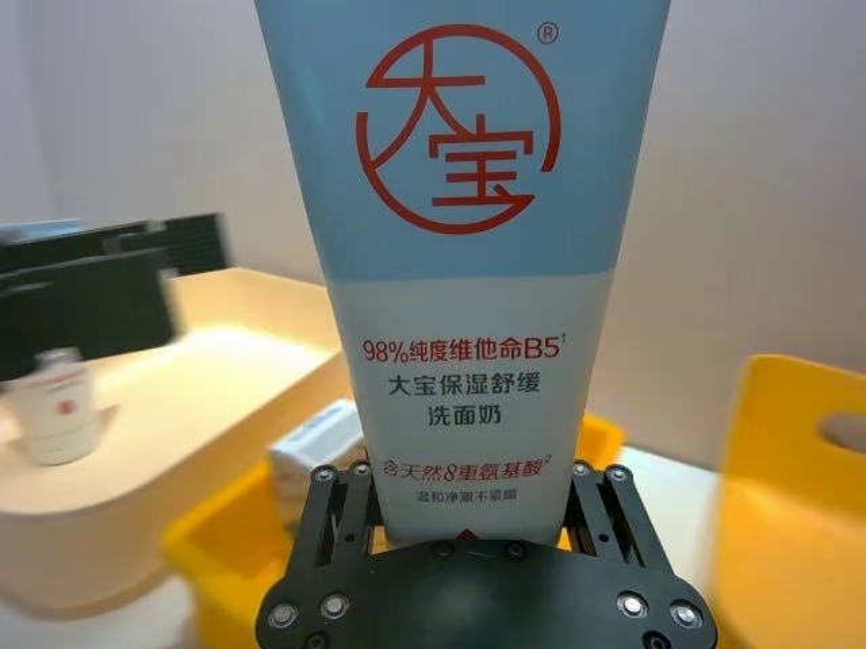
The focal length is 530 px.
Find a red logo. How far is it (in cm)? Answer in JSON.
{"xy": [485, 145], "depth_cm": 7.6}
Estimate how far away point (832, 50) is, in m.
0.333
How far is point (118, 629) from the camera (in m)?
0.283
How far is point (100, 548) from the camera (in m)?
0.272
